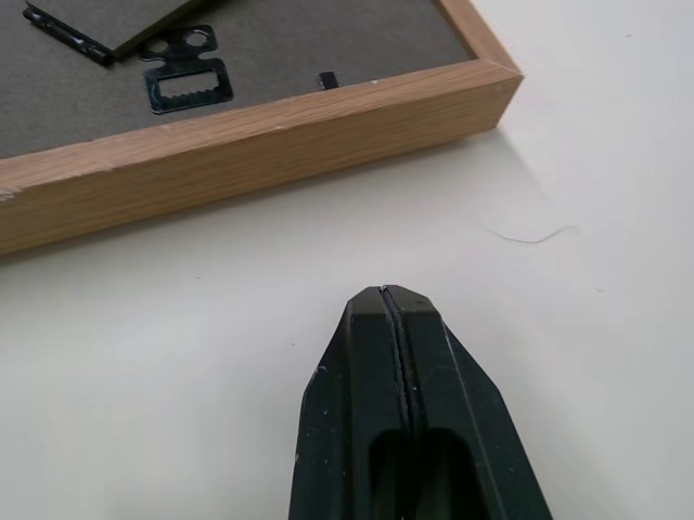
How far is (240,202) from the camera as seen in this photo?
124mm

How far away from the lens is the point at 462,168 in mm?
136

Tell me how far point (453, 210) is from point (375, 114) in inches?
1.48

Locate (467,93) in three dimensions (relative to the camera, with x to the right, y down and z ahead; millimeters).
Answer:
(36, -47, 120)

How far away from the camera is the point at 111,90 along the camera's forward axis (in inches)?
4.69

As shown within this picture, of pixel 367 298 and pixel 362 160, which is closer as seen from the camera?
pixel 367 298

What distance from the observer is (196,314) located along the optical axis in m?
0.109

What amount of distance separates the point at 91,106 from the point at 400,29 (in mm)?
95

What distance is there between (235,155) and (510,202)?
0.271ft

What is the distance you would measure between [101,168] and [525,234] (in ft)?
0.377

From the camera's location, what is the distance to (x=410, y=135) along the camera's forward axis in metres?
0.127

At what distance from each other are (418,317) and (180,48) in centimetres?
11.1

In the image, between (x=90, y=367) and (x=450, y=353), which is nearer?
(x=450, y=353)

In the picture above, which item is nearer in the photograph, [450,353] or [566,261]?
[450,353]

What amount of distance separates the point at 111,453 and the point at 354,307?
2.55 inches

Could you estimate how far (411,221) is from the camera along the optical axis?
0.414 ft

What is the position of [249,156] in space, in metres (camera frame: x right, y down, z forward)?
(-0.024, -0.027, 0.111)

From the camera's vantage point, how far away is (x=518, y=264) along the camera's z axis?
0.122 m

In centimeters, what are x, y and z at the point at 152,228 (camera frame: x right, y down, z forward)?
(-5.3, -0.9, 11.9)

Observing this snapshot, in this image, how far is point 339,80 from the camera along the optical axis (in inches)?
4.92

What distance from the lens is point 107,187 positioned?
103 millimetres
